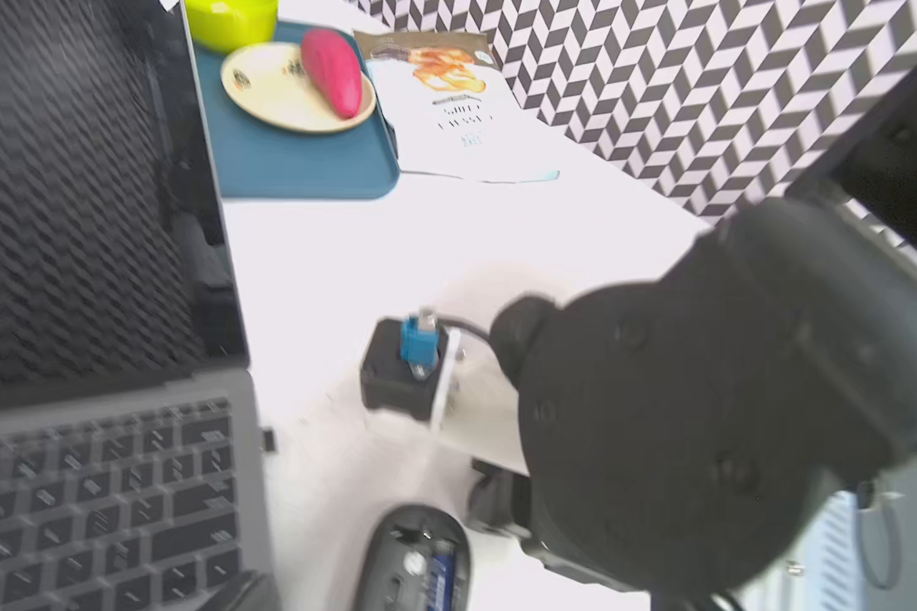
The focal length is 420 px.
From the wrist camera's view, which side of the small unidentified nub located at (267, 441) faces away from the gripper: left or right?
left

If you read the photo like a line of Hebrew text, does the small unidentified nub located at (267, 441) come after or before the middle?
after

